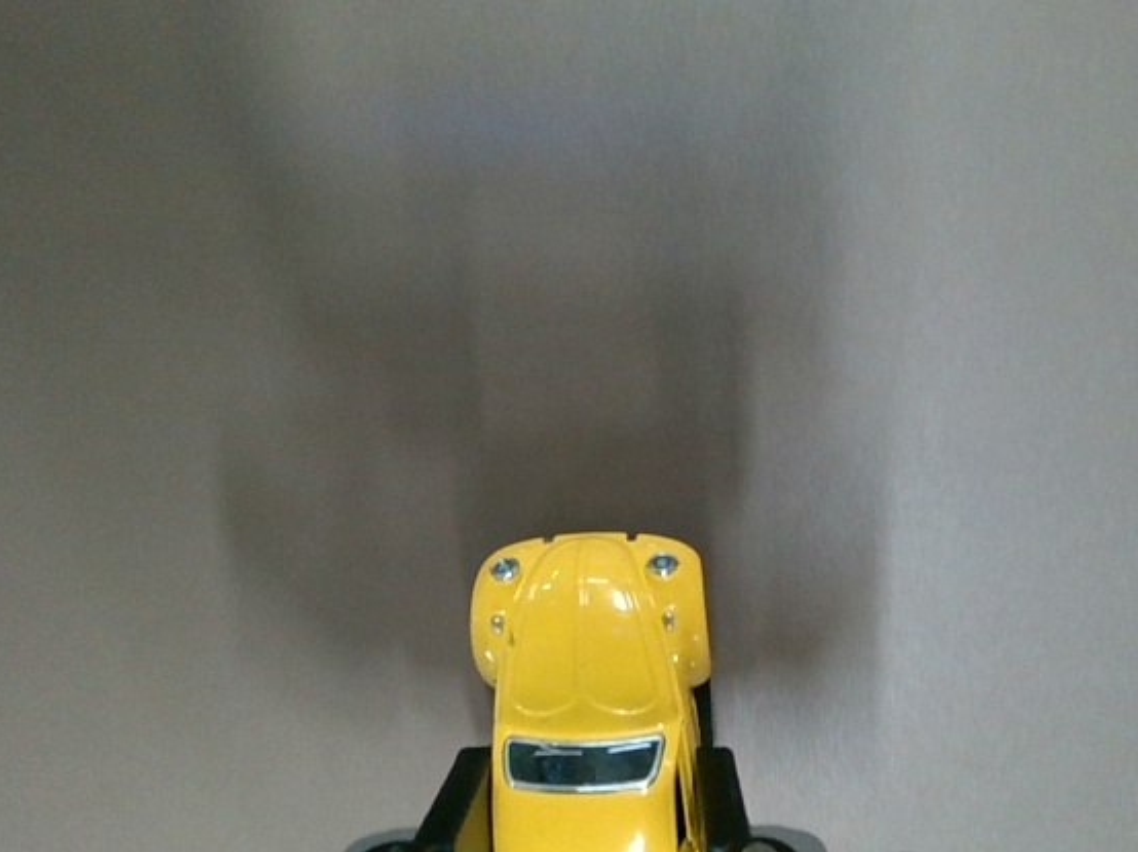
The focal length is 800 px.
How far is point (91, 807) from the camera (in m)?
0.183
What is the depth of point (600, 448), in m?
0.164
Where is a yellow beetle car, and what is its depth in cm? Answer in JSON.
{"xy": [588, 762], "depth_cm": 13.2}
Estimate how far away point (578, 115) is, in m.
0.155
